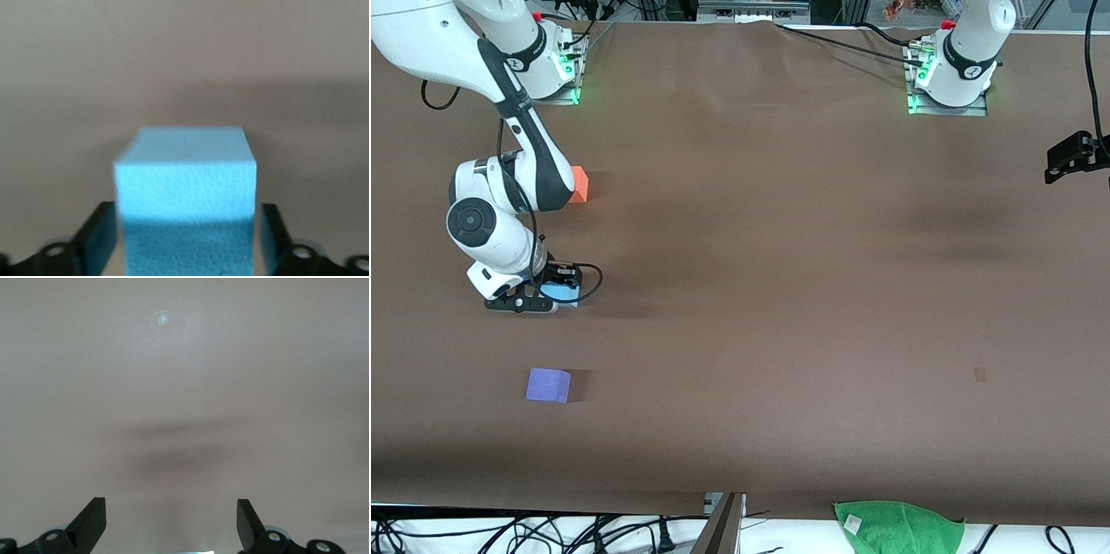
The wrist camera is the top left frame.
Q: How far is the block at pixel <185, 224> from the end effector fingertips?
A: 1.1 in
